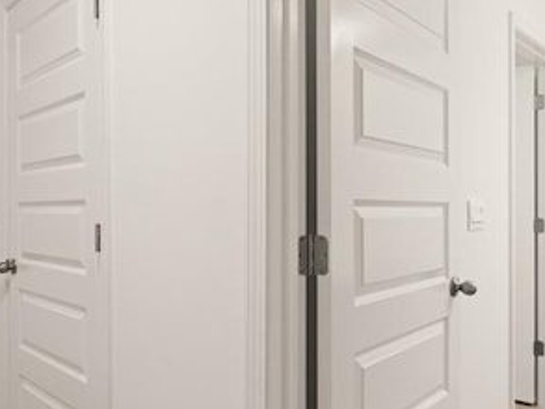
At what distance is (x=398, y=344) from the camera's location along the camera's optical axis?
5.12ft

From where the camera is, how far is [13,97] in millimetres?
2229

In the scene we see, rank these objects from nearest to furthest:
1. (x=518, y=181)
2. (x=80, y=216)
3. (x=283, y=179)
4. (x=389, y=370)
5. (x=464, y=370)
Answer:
1. (x=283, y=179)
2. (x=389, y=370)
3. (x=80, y=216)
4. (x=464, y=370)
5. (x=518, y=181)

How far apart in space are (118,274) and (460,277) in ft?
3.91

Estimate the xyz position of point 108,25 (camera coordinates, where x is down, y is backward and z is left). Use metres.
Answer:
(-0.57, -1.69, 0.52)

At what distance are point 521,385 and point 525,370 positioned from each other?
0.10m

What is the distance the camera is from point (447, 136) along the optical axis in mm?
1792

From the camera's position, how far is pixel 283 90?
4.18 feet

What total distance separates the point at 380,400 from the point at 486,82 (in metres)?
1.55

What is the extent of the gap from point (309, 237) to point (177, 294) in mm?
403

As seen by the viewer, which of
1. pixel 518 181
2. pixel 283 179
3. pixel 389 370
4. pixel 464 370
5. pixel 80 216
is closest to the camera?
pixel 283 179

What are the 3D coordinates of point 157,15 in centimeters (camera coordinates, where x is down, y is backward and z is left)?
(-54, -152, 33)

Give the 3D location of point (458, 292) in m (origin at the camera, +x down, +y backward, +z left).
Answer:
(0.29, -1.87, -0.60)

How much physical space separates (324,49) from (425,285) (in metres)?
0.79

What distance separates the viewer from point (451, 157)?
1815 millimetres

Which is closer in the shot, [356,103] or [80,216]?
[356,103]

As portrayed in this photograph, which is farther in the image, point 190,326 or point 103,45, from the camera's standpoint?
point 103,45

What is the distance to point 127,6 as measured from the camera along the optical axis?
1.63m

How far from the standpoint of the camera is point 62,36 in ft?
6.29

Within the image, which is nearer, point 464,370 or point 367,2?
point 367,2

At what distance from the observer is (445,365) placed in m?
1.81

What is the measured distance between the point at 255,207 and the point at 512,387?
2.00m

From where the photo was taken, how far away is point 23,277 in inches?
84.6
